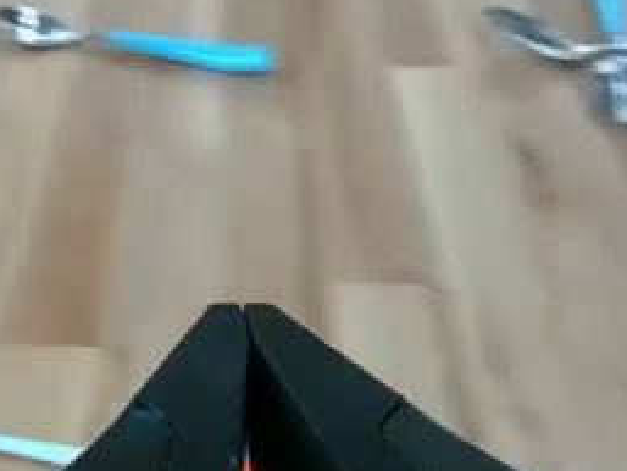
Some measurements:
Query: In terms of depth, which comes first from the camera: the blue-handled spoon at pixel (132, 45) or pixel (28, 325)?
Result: Pixel (28, 325), by the look of it.
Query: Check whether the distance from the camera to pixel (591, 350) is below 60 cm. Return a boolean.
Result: True
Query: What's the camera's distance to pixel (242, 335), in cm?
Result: The camera is 9.4 cm from pixel (242, 335).
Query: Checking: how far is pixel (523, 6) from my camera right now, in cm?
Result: 46.6 cm or so.
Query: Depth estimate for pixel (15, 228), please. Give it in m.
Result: Pixel (15, 228) sits about 0.316 m away.
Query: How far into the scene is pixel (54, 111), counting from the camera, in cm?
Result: Looks like 37.3 cm.
